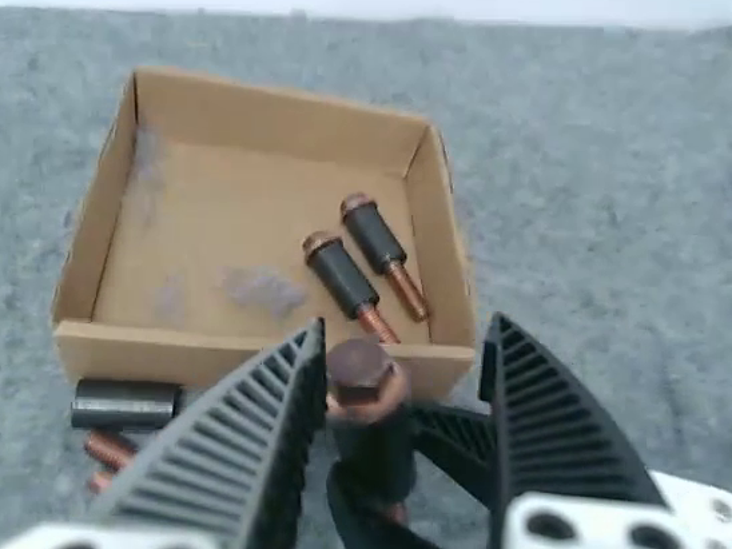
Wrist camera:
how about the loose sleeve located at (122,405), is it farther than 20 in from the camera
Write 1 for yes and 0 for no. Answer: 0
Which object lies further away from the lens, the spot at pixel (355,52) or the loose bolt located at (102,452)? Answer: I'd go with the spot at pixel (355,52).
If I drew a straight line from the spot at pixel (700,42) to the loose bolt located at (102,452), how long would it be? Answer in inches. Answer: ~25.1 in
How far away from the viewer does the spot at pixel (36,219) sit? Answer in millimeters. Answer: I'd estimate 275 mm.
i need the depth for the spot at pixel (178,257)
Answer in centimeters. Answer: Approximately 29.2 cm.
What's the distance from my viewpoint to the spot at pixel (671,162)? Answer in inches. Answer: 17.5 in or so.
